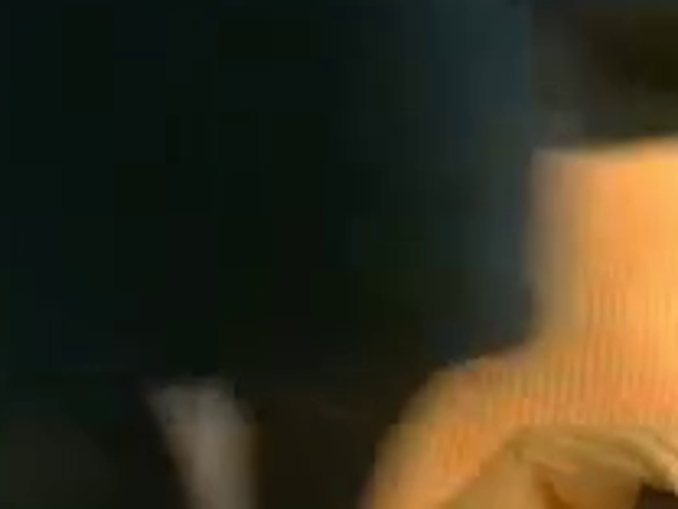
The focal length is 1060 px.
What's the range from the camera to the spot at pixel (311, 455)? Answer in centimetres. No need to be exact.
12 cm.
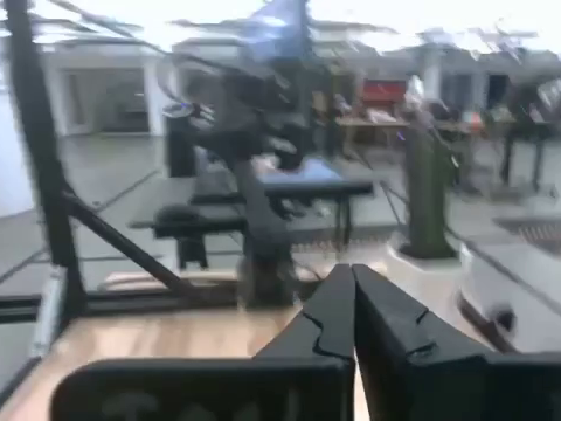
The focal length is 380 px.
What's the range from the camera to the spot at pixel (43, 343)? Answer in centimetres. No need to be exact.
63 cm.
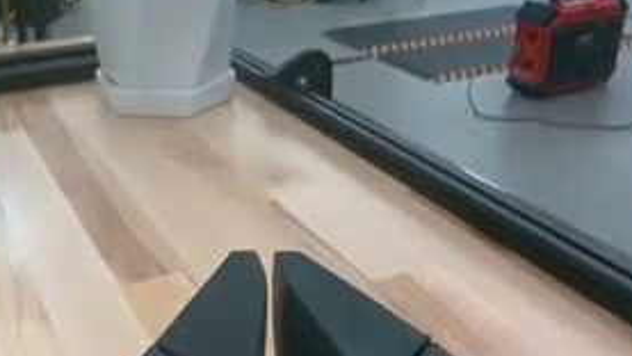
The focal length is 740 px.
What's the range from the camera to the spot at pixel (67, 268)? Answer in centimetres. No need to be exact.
41 cm.
